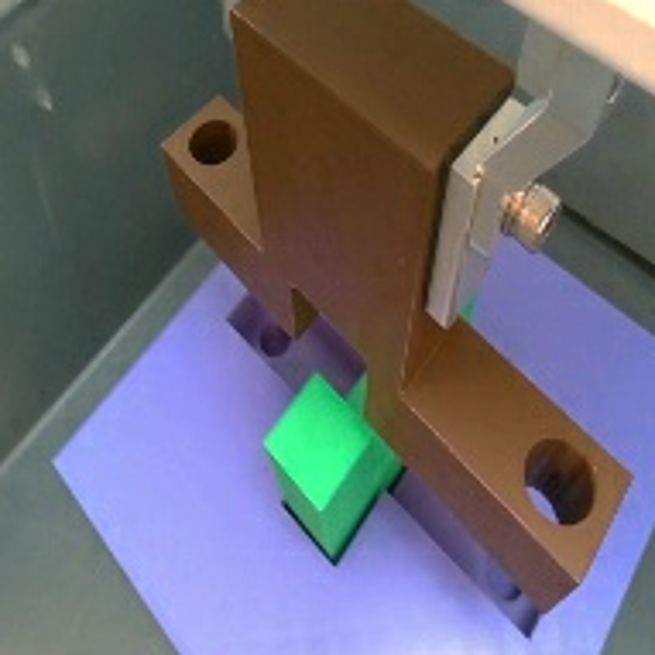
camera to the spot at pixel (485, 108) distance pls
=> 111 mm.
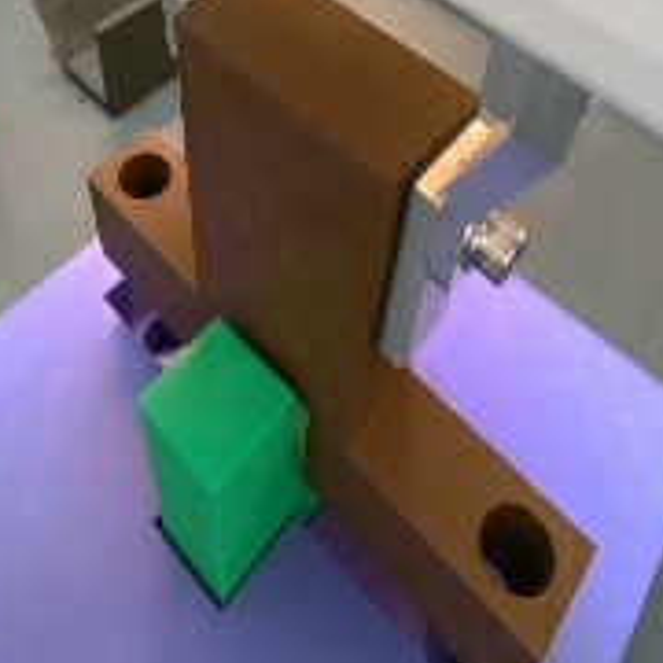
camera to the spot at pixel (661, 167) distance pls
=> 400 mm.
